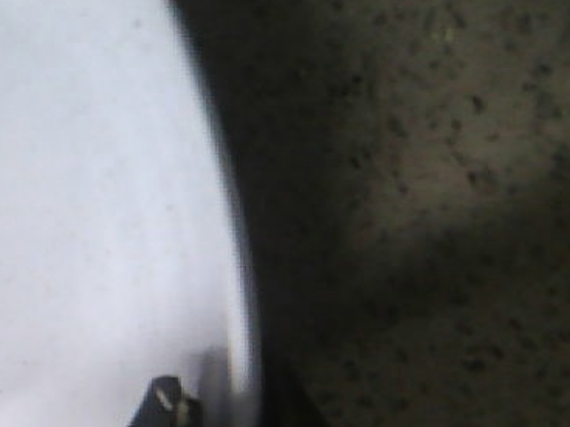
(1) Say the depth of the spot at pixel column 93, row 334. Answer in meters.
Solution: That's 0.137 m.
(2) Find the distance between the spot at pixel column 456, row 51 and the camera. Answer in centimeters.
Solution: 12.5 cm, roughly.
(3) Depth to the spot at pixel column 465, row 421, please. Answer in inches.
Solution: It's 5.0 in away.
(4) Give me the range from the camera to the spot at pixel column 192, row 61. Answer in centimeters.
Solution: It's about 14.0 cm away.
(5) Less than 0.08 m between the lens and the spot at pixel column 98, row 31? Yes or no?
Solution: no
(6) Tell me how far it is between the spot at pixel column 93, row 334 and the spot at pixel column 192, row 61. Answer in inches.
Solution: They're about 2.1 in apart.
